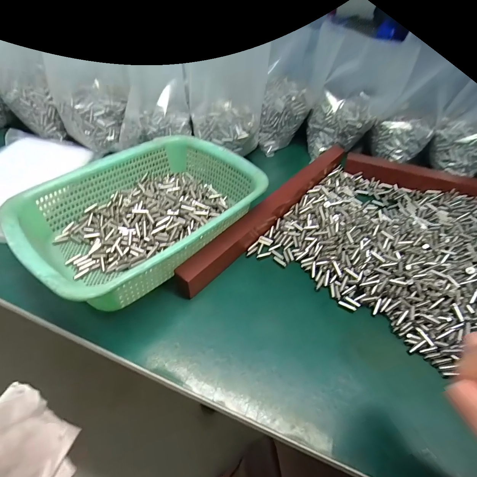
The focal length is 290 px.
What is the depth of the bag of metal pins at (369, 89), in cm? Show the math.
Edge pixels: (339, 24), (312, 160)
True size ≈ 26.0 cm
Apparent size = √((339 - 312)² + (160 - 24)²) = 139 px
Depth = focal length × true size / apparent size = 290 × 26.0 / 139 = 54.2 cm
